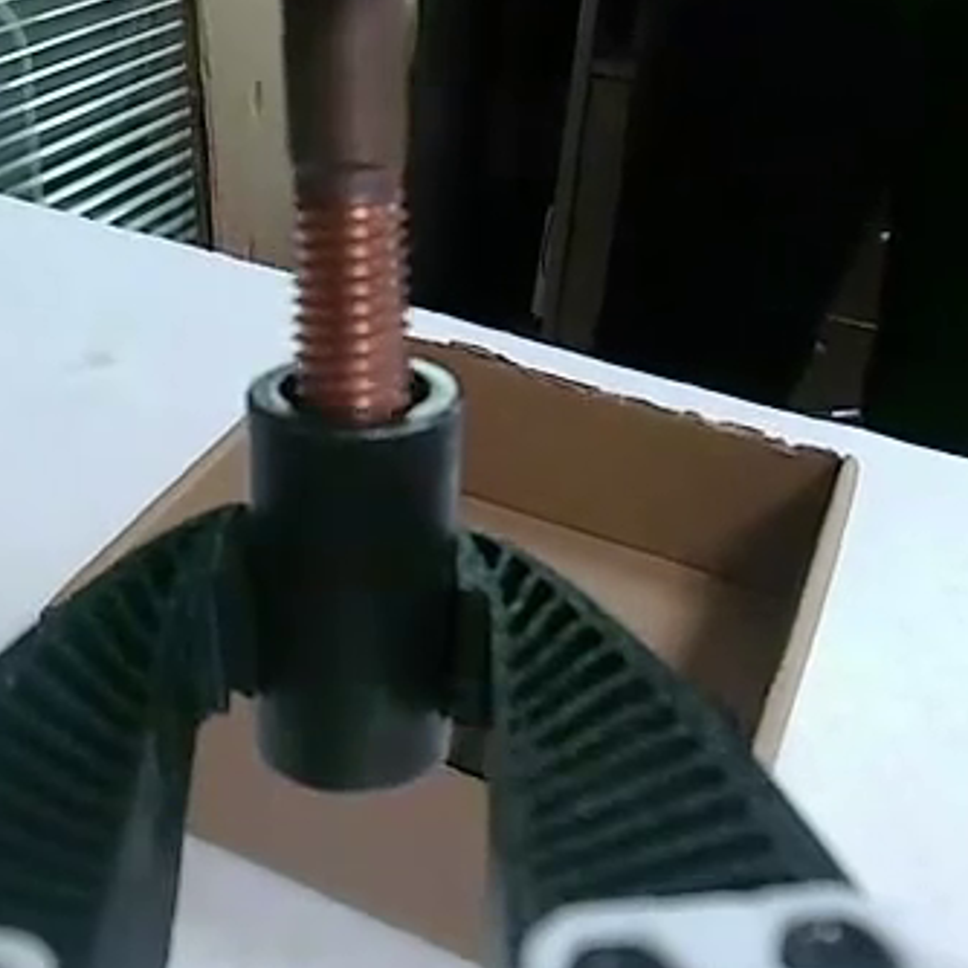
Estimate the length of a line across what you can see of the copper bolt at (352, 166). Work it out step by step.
Real span ≈ 1.0 cm
Opposite edges: (295, 169), (405, 165)
Span in the image = √((405 − 295)² + (169 − 165)²) = 110 px
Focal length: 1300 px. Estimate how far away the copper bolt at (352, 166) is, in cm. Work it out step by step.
Depth = focal length × real span / span in the image = 1300 × 1.0 / 110 = 11.8 cm
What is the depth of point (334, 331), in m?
0.123
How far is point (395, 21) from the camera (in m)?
0.118
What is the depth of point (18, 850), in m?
0.087
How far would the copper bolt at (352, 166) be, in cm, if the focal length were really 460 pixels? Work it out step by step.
Depth = focal length × real span / span in the image = 460 × 1.0 / 110 = 4.2 cm
